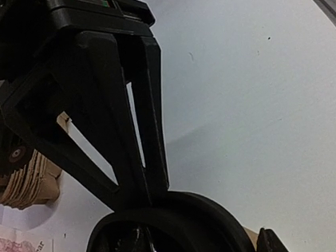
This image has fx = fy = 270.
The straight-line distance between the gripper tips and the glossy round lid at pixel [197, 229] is 1.0 cm.
